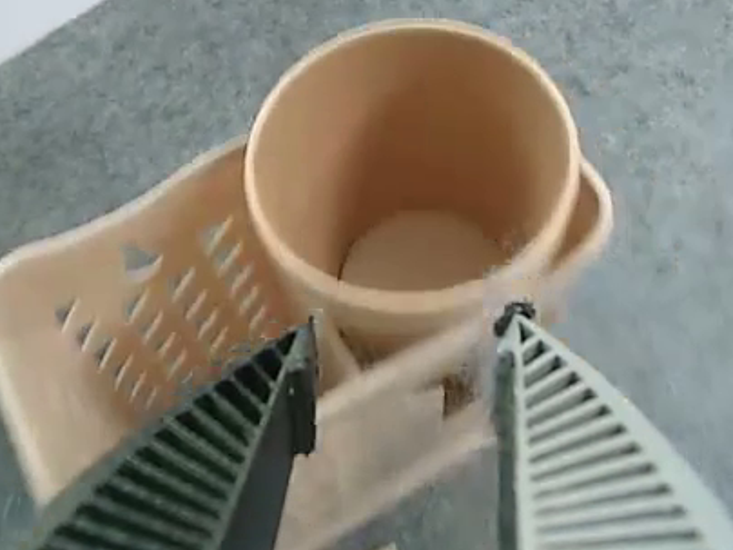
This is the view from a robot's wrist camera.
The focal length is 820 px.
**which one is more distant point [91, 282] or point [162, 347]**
I think point [162, 347].

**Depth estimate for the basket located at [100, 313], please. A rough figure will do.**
Its depth is about 0.23 m.

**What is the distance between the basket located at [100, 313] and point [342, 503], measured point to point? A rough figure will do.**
That's roughly 0.11 m.

